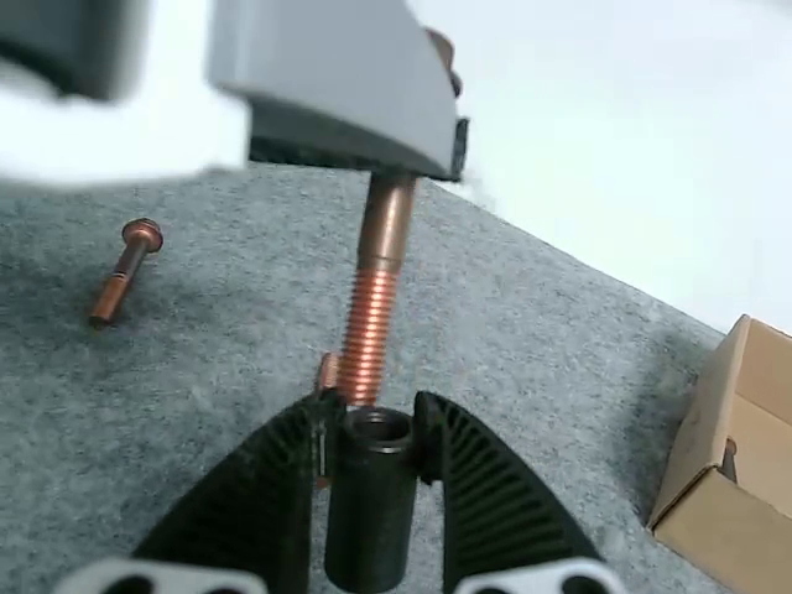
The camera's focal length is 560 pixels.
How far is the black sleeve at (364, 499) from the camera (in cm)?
11.3
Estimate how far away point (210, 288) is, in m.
0.299
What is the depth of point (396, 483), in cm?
10.6
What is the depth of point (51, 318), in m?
0.253
